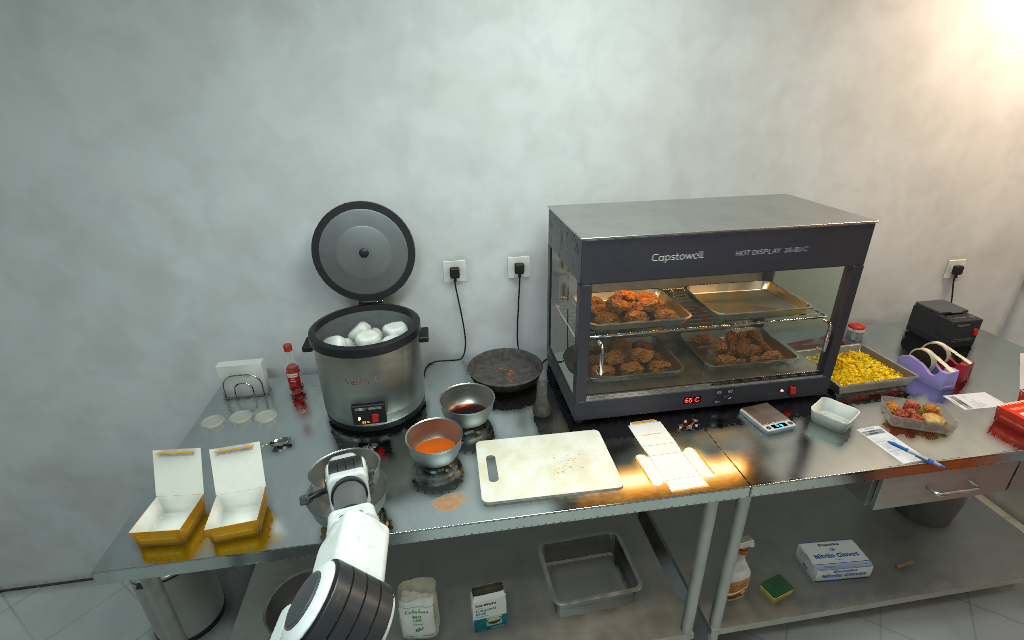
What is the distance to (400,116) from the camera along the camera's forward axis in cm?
162.0

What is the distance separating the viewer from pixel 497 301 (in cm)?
194.0

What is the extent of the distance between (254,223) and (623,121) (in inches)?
51.13

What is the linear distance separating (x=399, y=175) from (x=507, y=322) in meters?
0.678

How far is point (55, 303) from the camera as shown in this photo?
5.563 feet

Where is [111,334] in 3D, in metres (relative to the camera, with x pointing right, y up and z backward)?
(-1.406, -0.051, -1.767)

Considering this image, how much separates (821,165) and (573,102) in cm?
100.6

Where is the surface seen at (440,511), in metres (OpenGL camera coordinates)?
(-0.181, -0.486, -1.276)

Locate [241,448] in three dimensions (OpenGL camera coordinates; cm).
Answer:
(-68.7, -32.6, -127.9)

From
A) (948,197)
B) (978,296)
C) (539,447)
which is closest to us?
(539,447)

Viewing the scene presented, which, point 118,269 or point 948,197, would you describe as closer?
point 118,269

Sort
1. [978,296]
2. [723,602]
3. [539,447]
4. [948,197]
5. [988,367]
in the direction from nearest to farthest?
[539,447], [723,602], [988,367], [948,197], [978,296]

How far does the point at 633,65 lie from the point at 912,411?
4.620ft

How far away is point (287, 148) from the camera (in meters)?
1.608

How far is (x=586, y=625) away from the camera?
5.609ft

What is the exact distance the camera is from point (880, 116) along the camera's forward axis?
73.49 inches

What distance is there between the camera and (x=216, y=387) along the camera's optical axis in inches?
75.18

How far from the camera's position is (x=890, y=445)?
1478mm

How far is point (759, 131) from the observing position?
1.820 metres

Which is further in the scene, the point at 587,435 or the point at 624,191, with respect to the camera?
the point at 624,191

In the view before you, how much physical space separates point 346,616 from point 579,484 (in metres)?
0.874

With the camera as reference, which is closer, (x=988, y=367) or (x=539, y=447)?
(x=539, y=447)

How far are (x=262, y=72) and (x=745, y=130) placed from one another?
5.311 feet
